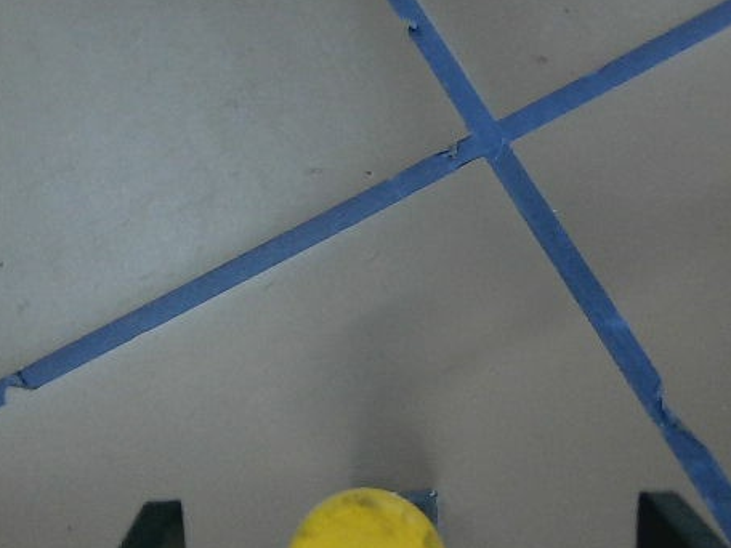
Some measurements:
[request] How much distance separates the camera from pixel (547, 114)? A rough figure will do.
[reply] Approximately 28 centimeters
